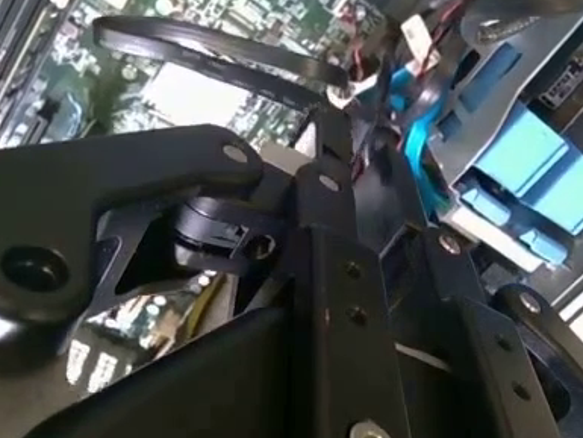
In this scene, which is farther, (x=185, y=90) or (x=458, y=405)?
(x=185, y=90)

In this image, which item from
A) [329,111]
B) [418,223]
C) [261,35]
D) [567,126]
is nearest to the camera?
[418,223]

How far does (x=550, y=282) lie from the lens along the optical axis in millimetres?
241

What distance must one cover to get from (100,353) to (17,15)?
21.9 cm

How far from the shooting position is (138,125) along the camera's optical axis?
1.118 feet

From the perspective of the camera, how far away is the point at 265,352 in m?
0.081

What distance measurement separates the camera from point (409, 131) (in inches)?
9.81

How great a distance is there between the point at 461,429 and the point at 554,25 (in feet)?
0.561

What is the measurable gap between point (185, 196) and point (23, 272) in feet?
0.102

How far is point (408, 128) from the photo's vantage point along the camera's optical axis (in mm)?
249

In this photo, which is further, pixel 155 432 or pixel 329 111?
pixel 329 111

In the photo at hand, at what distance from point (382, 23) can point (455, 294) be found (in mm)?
238

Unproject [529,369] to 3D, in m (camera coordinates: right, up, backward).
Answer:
(0.035, -0.022, -0.086)

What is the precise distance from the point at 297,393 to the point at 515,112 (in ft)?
0.529

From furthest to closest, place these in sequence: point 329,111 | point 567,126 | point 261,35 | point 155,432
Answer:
1. point 261,35
2. point 567,126
3. point 329,111
4. point 155,432

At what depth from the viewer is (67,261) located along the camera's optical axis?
0.072 m

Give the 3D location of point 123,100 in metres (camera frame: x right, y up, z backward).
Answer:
(-0.093, 0.066, -0.334)

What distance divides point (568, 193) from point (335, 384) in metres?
0.175

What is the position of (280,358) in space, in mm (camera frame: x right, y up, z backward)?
(-1, -19, -81)

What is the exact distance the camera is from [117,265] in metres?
0.094

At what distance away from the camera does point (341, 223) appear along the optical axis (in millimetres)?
107

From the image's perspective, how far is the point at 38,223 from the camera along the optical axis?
0.075 metres

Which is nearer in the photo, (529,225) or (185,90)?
(529,225)
